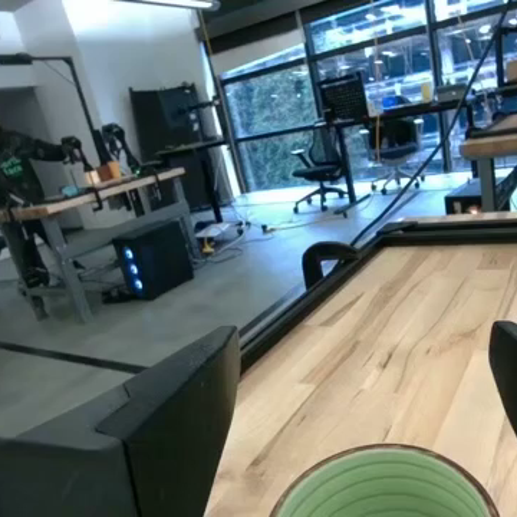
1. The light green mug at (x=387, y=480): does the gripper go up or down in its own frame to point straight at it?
For pointing at the light green mug at (x=387, y=480), the required vertical shift in gripper coordinates is down.
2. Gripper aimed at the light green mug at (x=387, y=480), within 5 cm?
no
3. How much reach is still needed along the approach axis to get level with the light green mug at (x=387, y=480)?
The forward offset of the light green mug at (x=387, y=480) from the gripper's fingertips along the gripper's axis is 2.5 in.
